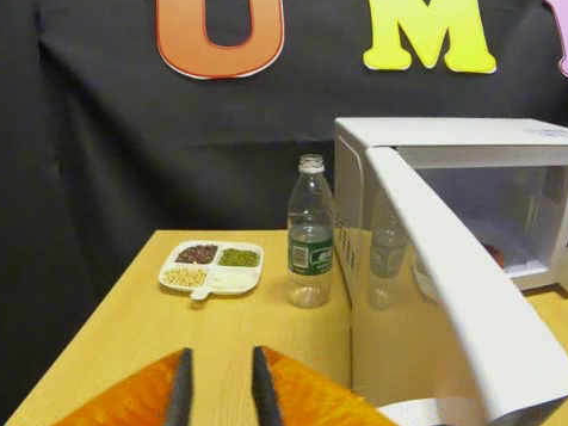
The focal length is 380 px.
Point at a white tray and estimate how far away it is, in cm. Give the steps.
Position in the image: (228, 278)
Edges: (160, 270), (261, 270)
Span in the image = 261 - 160 = 101 px
Actual span: about 14.8 cm
Depth = focal length * actual span / span in the image = 380 * 14.8 / 101 = 55.7 cm
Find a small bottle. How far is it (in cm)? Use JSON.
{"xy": [313, 213], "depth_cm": 43.4}
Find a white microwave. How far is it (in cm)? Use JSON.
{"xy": [508, 230], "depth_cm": 47.9}
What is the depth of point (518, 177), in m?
0.45
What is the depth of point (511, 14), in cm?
64.9
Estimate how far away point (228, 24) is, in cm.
69.8
